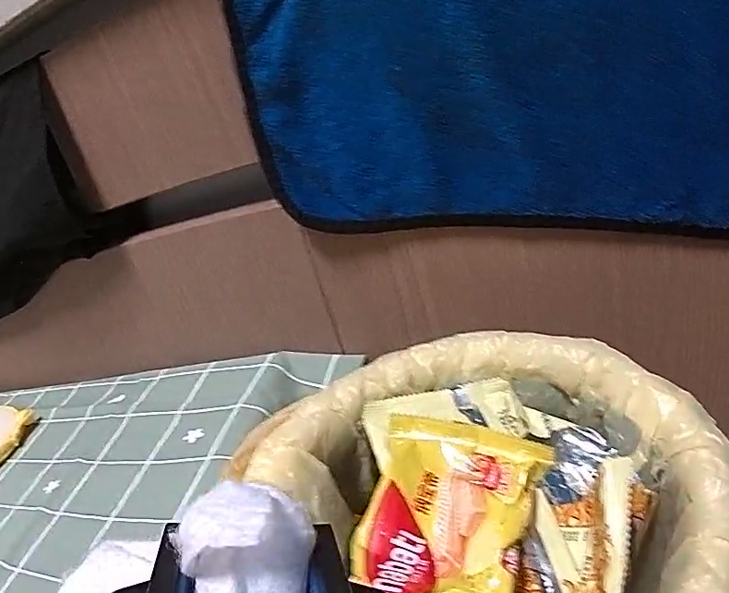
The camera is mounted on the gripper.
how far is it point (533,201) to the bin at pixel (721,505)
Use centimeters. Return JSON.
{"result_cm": 19.3}
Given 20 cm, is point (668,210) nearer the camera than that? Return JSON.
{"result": false}
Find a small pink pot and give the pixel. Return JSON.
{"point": null}
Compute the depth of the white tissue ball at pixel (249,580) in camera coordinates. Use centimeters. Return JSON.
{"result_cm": 9.2}
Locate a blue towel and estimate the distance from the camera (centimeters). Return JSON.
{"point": [536, 53], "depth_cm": 27.7}
